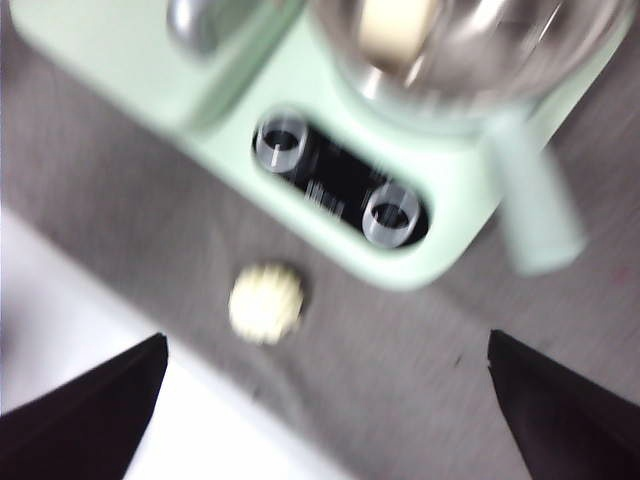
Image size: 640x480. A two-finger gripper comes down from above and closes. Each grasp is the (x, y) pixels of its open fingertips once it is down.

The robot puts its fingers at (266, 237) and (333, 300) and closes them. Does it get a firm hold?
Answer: No

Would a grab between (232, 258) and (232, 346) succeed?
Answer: No

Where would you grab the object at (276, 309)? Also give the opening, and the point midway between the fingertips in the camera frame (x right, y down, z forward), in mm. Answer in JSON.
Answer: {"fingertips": [[217, 313], [321, 294]], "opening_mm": 84, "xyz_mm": [-46, 51, 350]}

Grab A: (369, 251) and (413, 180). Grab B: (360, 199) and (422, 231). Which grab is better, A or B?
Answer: B

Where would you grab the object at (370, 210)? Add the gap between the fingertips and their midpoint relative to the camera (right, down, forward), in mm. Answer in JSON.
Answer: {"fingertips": [[352, 201], [430, 231]], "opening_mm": 53, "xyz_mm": [40, -14, 286]}

